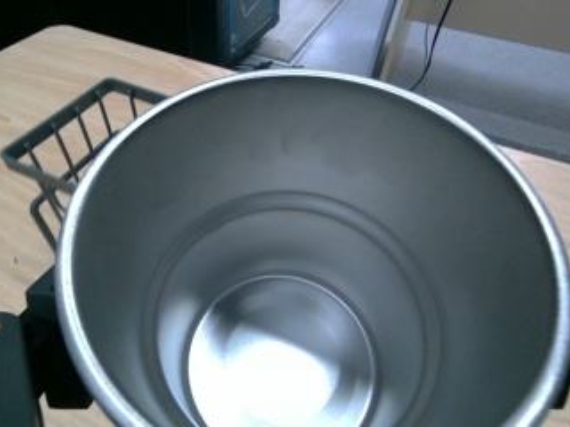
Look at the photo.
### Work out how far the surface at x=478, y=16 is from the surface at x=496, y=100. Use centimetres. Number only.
54.8

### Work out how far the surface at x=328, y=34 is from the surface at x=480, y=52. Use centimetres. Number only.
80.7

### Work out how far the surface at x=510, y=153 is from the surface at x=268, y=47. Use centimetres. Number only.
178.4

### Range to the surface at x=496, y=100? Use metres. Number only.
1.816

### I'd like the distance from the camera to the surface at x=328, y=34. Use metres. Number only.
2.116

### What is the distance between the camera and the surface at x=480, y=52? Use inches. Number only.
83.9

